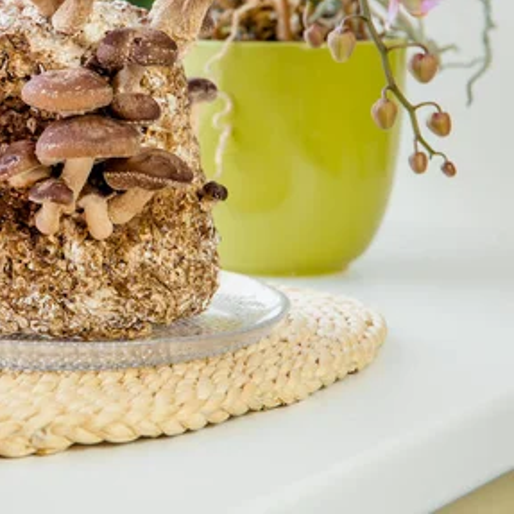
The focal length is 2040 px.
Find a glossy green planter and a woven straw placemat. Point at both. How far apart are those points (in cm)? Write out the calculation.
Glossy green planter: at (296, 154), depth ≈ 139.2 cm
Woven straw placemat: at (131, 393), depth ≈ 108.5 cm
Difference in the image plane ≈ 18.6 cm
Depth difference = 139.2 - 108.5 = 30.7 cm
Total distance = √(difference in the image plane² + depth difference²) = √(18.6² + 30.7²) = 35.9 cm
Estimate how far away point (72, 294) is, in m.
1.114
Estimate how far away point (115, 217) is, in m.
1.111
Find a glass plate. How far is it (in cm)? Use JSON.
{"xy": [162, 348], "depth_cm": 112.1}
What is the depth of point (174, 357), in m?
1.128
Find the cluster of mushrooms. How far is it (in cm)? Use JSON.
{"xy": [88, 92], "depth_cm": 103.5}
